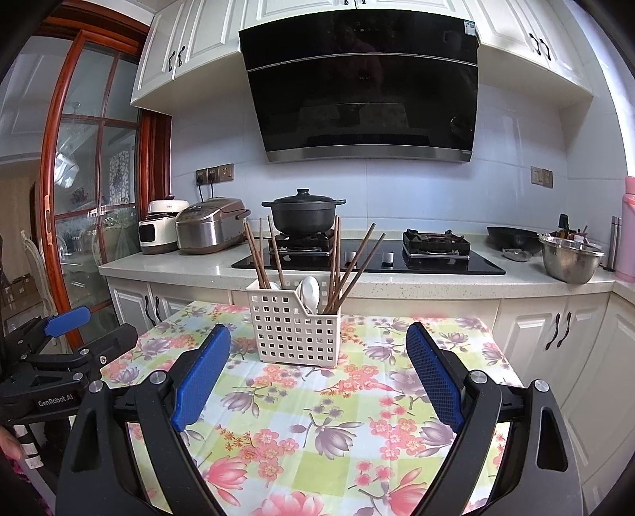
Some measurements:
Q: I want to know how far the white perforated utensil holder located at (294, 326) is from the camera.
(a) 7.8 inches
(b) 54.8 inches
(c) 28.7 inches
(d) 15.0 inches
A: d
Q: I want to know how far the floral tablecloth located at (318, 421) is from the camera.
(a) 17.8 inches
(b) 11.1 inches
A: b
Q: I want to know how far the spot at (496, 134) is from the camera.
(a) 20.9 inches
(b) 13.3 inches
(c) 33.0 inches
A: c
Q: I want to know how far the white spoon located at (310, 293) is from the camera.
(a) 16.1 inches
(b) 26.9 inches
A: a
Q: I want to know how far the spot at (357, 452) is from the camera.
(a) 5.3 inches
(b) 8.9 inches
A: b
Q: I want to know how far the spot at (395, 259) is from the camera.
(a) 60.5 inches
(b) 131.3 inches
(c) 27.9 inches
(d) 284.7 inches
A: c
